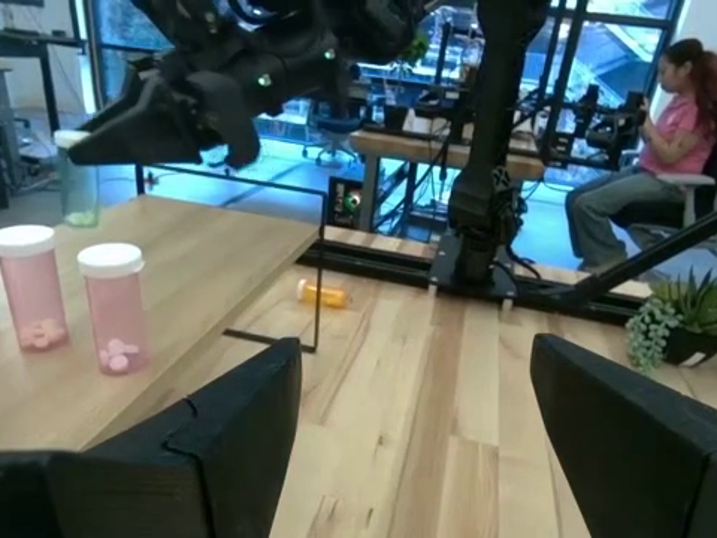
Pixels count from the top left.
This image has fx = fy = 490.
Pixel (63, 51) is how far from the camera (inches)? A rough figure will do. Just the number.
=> 144
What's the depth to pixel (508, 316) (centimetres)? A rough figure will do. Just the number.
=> 66
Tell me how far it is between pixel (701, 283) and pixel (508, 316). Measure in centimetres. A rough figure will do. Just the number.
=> 23
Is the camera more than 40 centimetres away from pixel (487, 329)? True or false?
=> True
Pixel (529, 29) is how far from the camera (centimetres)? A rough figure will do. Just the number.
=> 54
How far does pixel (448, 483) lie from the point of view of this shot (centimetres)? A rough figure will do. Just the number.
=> 38
